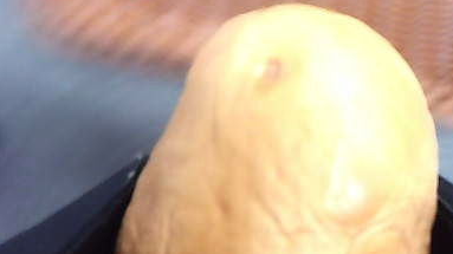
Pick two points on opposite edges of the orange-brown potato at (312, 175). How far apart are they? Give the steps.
True size: about 5.3 cm
Endpoints: (140, 175), (437, 175)
Size in pixels = 437 - 140 = 297 px
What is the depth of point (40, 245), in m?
0.087
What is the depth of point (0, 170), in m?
0.393
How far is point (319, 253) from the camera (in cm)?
7.7
